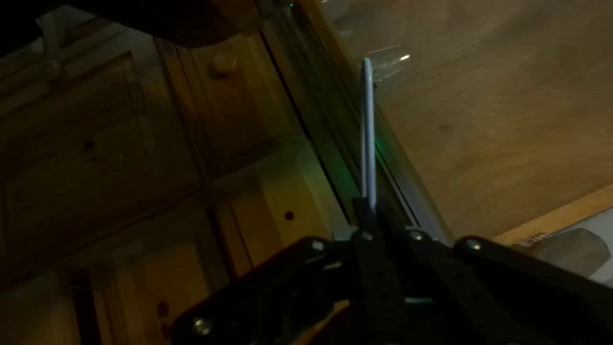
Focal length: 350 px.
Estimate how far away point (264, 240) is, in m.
0.442
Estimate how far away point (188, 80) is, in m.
0.630
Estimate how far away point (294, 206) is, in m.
0.448
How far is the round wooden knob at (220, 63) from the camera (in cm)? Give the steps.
Actual span ~ 4.5 cm
Edge pixels: (211, 63), (237, 63)
Span in the image = 237 - 211 = 26 px
Distance = focal length * actual span / span in the image = 350 * 4.5 / 26 = 60.6 cm
